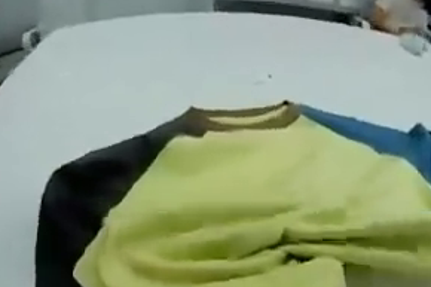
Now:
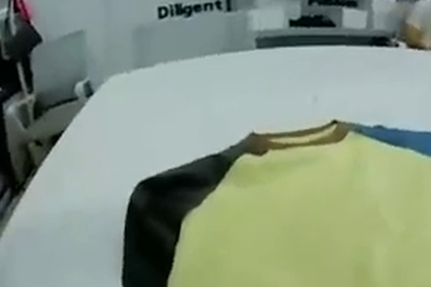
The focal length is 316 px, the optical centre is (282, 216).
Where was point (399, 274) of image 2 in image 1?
out of view
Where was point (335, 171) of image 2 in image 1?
[279, 165]
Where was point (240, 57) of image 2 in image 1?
[194, 19]
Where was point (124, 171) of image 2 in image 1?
[47, 145]
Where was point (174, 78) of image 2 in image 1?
[121, 35]
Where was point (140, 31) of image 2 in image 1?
out of view
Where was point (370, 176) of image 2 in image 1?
[318, 174]
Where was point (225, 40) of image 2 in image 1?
out of view
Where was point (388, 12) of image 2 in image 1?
out of view
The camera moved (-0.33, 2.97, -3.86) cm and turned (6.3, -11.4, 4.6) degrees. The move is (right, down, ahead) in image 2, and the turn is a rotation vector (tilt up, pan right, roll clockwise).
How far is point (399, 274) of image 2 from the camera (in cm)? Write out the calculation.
In image 1: out of view, so can't triangulate
Depth by eye: about 22.6 cm
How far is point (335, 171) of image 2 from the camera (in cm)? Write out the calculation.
In image 1: (279, 165)
Lens distortion: small
With the camera's turn undone = (279, 165) rotated by (-6.3, 11.4, -4.6) degrees = (340, 198)
Shift in y = 198 - 171 = 27 px
Pixels from centre = 198 - 216 = -18 px
Depth = (focal length * move down - pixels from centre * move ahead) / shift = (316 * 2.97 - (-18) * (-3.86)) / 27 = (938.52 - 69.48) / 27 = 869.04 / 27 = 32.2 cm
